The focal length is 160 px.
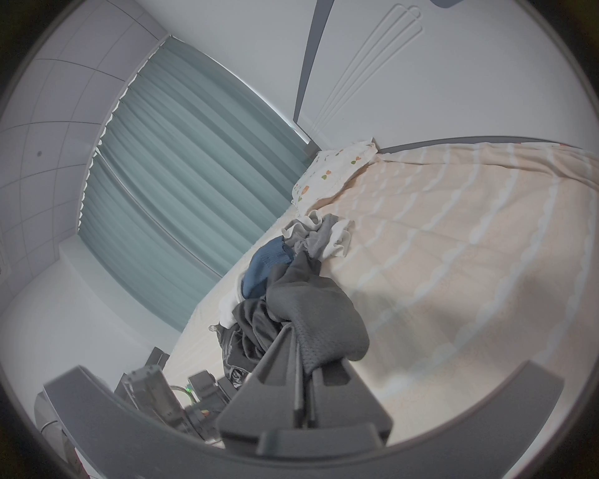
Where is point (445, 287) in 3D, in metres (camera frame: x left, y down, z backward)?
(-0.168, 0.056, -0.141)

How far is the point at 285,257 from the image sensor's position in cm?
39.2

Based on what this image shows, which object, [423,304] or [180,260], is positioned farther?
[180,260]

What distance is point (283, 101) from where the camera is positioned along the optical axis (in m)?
0.896

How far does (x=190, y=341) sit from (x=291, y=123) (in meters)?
1.849

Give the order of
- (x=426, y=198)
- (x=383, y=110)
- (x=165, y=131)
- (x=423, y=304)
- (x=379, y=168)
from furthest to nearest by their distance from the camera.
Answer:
1. (x=165, y=131)
2. (x=379, y=168)
3. (x=383, y=110)
4. (x=426, y=198)
5. (x=423, y=304)

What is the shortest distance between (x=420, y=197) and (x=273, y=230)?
3.109 feet

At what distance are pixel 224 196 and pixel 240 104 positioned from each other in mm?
921

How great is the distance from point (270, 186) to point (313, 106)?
96.2 centimetres

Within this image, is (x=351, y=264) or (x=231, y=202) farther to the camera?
(x=231, y=202)

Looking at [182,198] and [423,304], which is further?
[182,198]

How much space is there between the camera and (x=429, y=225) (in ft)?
0.697

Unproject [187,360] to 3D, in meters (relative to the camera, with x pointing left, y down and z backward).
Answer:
(0.565, 0.616, -0.596)

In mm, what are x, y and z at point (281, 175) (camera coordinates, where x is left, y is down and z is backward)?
(167, -625, -1500)

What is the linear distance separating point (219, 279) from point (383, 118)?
2.101 meters

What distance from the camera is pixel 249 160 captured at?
1.410m

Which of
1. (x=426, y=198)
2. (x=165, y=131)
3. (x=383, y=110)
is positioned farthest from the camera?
(x=165, y=131)

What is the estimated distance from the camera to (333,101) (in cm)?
49.0

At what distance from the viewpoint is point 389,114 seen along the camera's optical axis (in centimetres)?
33.8

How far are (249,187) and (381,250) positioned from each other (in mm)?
1486

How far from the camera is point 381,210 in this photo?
0.340 meters

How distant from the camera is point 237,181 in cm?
146.6

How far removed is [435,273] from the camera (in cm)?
16.2
